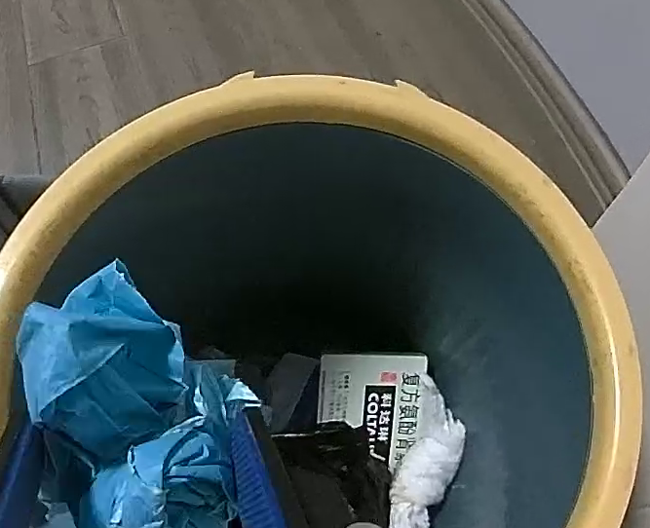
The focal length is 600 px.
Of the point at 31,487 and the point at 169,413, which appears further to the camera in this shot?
the point at 169,413

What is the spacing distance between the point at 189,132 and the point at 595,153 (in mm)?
413

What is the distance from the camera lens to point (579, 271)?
0.751ft

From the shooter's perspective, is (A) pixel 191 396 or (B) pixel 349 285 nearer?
(A) pixel 191 396

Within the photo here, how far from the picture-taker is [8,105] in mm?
578

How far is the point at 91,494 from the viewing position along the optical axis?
0.099m

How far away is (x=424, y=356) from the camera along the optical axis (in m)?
0.380

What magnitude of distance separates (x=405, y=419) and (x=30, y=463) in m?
0.298

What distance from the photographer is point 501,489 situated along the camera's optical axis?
284 mm

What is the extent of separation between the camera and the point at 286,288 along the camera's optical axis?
14.37 inches

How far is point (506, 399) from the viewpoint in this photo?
0.303 metres

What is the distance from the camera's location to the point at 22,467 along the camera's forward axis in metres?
0.085

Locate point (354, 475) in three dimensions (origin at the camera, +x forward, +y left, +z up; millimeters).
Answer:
(333, -22, -120)

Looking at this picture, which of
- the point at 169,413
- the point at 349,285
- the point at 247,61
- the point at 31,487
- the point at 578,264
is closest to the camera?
the point at 31,487

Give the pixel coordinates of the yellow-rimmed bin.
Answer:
[617, 348]

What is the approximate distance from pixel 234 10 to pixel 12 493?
0.664 metres

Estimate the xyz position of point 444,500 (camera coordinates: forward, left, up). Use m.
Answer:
(0.346, -0.081, -0.141)

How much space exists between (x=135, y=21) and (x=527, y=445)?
608 mm
